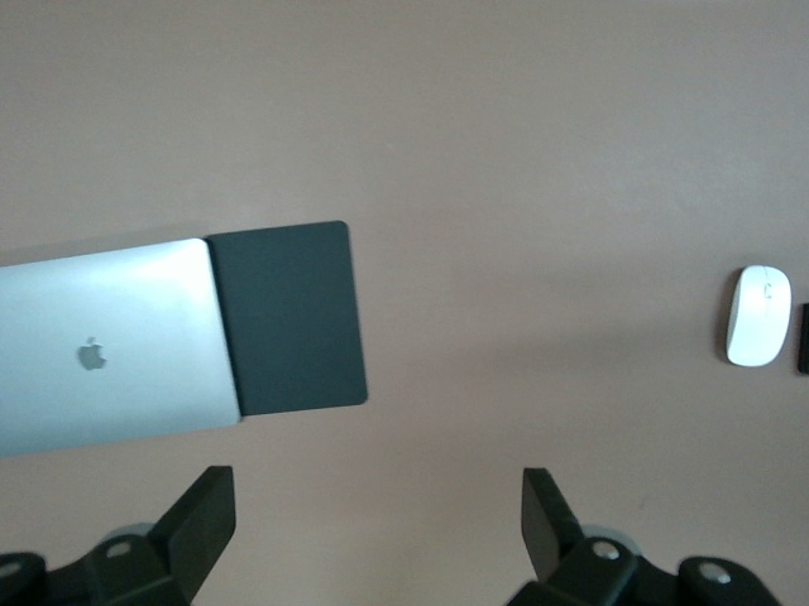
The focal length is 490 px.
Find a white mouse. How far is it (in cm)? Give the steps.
Position in the image: (762, 299)
Opposite edges: (749, 366), (769, 267)
Span in pixels = sqrt((769 - 749)^2 + (366 - 267)^2) = 101 px
Actual span: about 11.2 cm
Depth = focal length * actual span / span in pixels = 490 * 11.2 / 101 = 54.3 cm
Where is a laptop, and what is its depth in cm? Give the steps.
Position in the image: (114, 346)
Opposite edges: (94, 254), (121, 440)
Span in pixels = sqrt((121 - 94)^2 + (440 - 254)^2) = 188 px
Actual span: about 21.2 cm
Depth = focal length * actual span / span in pixels = 490 * 21.2 / 188 = 55.3 cm
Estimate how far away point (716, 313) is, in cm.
55.4
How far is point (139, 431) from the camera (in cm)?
55.3
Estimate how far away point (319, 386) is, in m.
0.56
